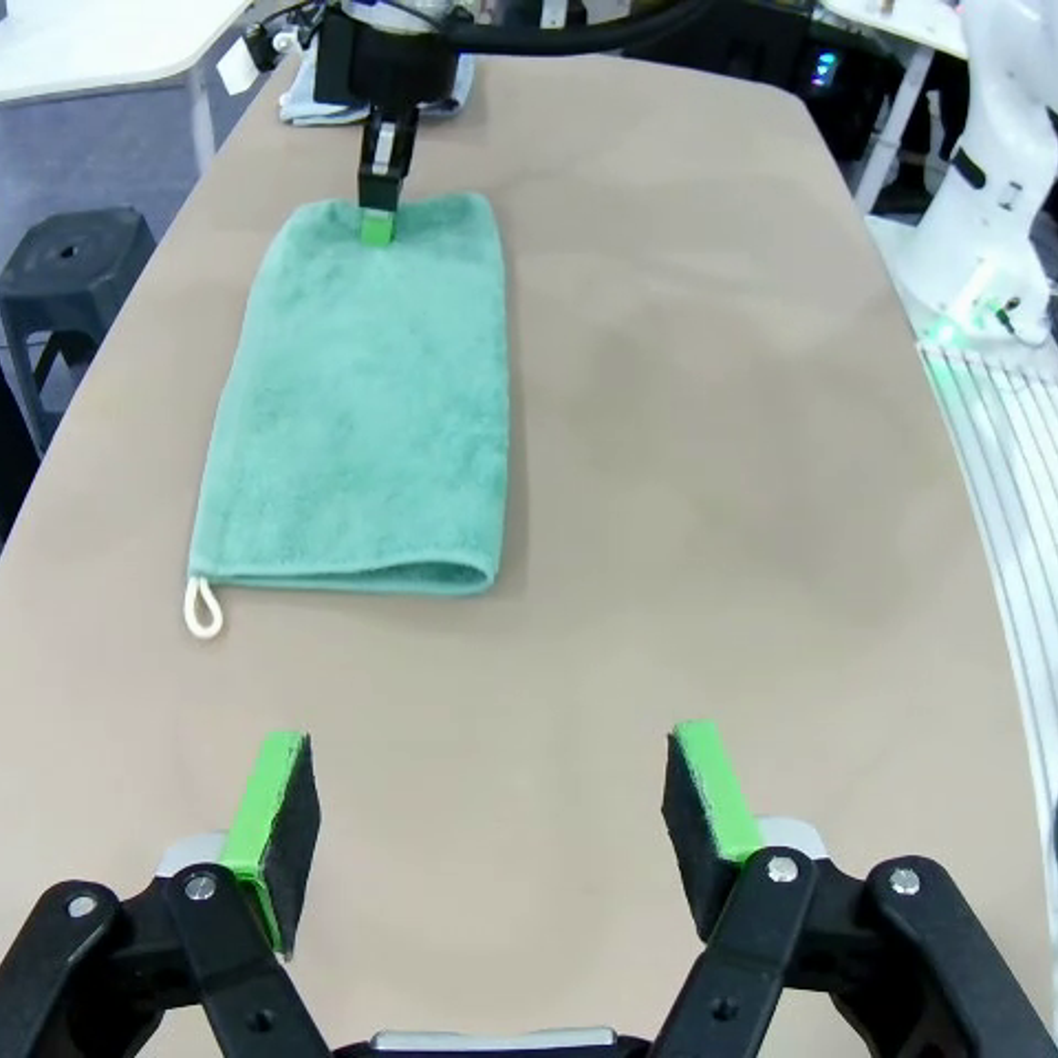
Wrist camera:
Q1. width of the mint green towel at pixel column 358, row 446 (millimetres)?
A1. 178

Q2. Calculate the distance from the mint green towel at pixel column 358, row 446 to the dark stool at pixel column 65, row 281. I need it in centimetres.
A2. 110.0

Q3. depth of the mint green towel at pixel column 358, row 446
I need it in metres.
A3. 0.458

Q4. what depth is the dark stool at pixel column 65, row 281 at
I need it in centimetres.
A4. 122.5

